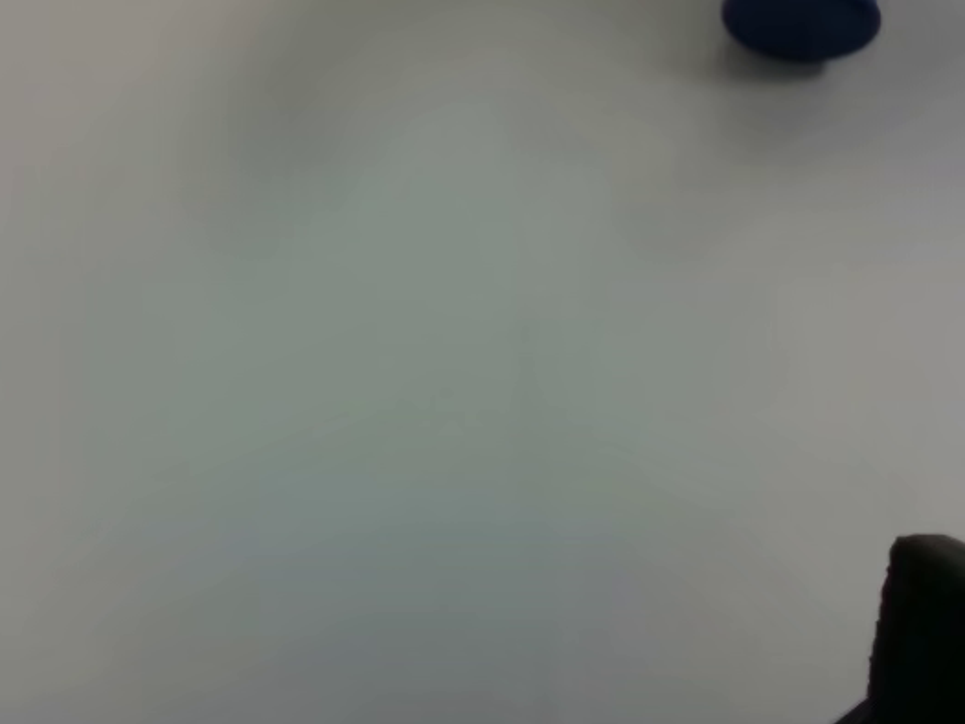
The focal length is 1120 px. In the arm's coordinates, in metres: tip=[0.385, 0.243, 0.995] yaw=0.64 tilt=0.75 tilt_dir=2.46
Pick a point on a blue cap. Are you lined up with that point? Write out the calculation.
Blue cap: at (800, 4)
Spot straight below the gripper: (582, 694)
Gap right in the image ≈ 0.086 m
Gap up in the image ≈ 0.205 m
Image right, in the arm's axes = (cos(yaw), sin(yaw)) = (cos(0.64), sin(0.64)) = (0.802, 0.597)
Image up, in the arm's axes = (-sin(yaw), cos(yaw)) = (-0.597, 0.802)
Move = gap right · image right + gap up · image up = 0.086 · (0.802, 0.597) + 0.205 · (-0.597, 0.802) = (-0.053, 0.216) m
Target = tip + move = (0.385, 0.243) + (-0.053, 0.216) = (0.332, 0.459) m
Length of the move = √((-0.053)² + 0.216²) = 0.222 m
Lined up (within 0.02 m)? 0.222 ≥ 0.02, so no
